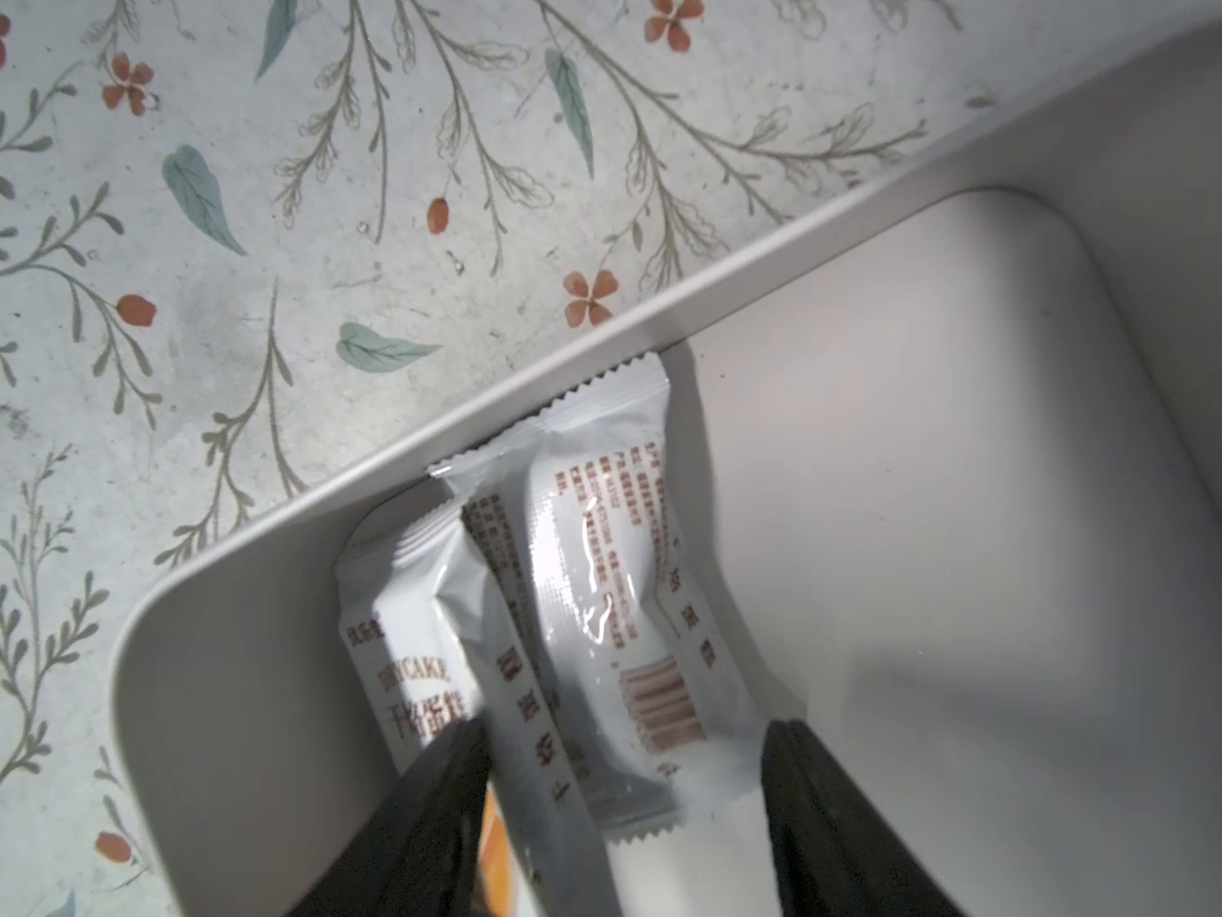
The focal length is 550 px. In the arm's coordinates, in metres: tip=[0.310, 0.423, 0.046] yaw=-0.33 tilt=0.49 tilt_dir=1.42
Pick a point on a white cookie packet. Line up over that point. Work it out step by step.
White cookie packet: pixel (608, 598)
Going straight down, the gripper lands at: (636, 733)
Gap right in the picture ≈ -0.005 m
Gap up in the picture ≈ 0.023 m
Picture right, in the arm's axes = (cos(yaw), sin(yaw)) = (cos(-0.33), sin(-0.33)) = (0.946, -0.324)
Picture up, in the arm's axes = (-sin(yaw), cos(yaw)) = (0.324, 0.946)
Move = gap right × picture right + gap up × picture up = -0.005 × (0.946, -0.324) + 0.023 × (0.324, 0.946) = (0.003, 0.023) m
New position = tip + move = (0.310, 0.423) + (0.003, 0.023) = (0.313, 0.446) m
Length of the move = √(0.003² + 0.023²) = 0.023 m
Lined up already (within 0.02 m)? 0.023 ≥ 0.02, so no
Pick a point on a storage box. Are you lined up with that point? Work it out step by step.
Storage box: pixel (973, 550)
Going straight down, the gripper lands at: (636, 733)
Gap right in the picture ≈ 0.072 m
Gap up in the picture ≈ 0.029 m
Picture right, in the arm's axes = (cos(yaw), sin(yaw)) = (cos(-0.33), sin(-0.33)) = (0.946, -0.324)
Picture up, in the arm's axes = (-sin(yaw), cos(yaw)) = (0.324, 0.946)
Move = gap right × picture right + gap up × picture up = 0.072 × (0.946, -0.324) + 0.029 × (0.324, 0.946) = (0.078, 0.004) m
New position = tip + move = (0.310, 0.423) + (0.078, 0.004) = (0.388, 0.427) m
Length of the move = √(0.078² + 0.004²) = 0.078 m
Lined up (within 0.02 m)? 0.078 ≥ 0.02, so no
